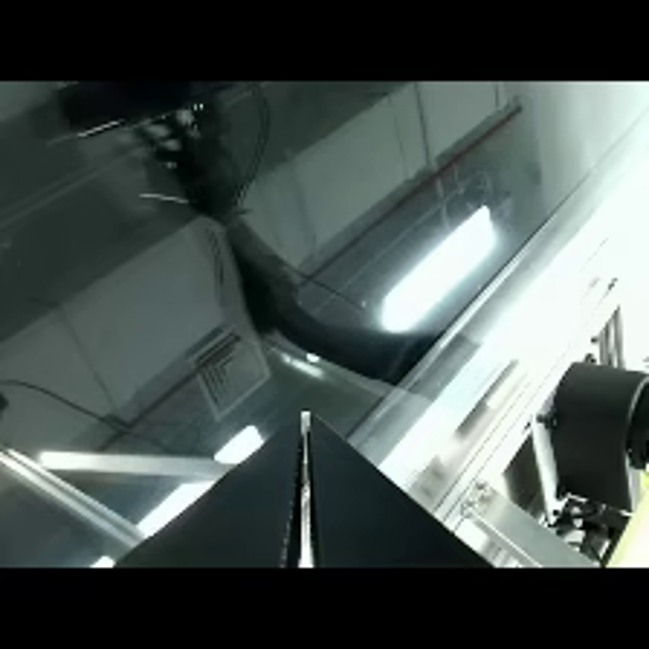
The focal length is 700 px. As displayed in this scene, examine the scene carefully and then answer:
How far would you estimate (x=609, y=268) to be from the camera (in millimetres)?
783

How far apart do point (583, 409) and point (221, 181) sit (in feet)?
1.447

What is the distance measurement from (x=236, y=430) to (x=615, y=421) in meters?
0.384

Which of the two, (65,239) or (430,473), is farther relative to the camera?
(430,473)

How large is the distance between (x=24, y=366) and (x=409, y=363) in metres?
0.313

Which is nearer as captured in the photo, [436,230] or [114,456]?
[114,456]

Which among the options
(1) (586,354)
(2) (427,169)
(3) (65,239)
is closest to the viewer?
(3) (65,239)

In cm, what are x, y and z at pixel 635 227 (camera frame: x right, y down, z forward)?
(39.2, -12.8, 81.7)

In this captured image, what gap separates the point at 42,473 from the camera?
328 mm

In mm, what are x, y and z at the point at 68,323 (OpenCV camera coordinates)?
(-107, -6, 319)

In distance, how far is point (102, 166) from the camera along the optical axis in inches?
12.30

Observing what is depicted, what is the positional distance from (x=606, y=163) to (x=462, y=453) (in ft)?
1.239

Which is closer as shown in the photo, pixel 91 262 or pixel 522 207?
pixel 91 262

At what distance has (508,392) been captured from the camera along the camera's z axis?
646 mm

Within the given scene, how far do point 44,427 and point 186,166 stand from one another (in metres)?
0.143

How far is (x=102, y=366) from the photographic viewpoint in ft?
1.108

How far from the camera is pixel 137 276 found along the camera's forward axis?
34.1 centimetres

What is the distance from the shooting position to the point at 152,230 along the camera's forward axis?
0.341 meters

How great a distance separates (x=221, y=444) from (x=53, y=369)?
12.4 centimetres

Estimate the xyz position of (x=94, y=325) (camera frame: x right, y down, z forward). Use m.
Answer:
(-0.099, -0.005, 0.329)

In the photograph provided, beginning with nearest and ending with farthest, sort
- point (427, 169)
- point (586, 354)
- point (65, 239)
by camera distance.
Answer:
1. point (65, 239)
2. point (427, 169)
3. point (586, 354)

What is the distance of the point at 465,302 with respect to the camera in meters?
0.585

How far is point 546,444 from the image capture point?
2.197 feet
